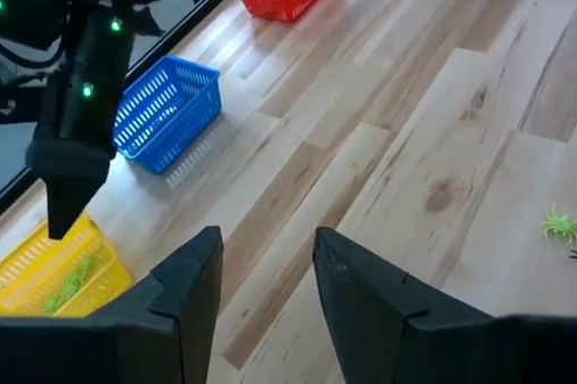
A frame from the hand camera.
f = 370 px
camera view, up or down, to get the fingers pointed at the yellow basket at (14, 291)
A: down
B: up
A
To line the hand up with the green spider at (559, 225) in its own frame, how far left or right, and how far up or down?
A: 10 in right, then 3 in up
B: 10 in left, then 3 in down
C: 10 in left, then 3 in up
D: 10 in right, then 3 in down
D
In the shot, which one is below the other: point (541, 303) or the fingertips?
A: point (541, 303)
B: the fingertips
A
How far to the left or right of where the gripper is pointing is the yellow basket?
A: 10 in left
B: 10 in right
A
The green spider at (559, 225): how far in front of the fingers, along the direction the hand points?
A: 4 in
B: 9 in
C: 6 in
C
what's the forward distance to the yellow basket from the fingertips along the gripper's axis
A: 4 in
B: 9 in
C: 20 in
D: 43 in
B
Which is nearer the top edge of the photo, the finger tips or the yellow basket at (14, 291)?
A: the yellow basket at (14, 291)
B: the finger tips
B
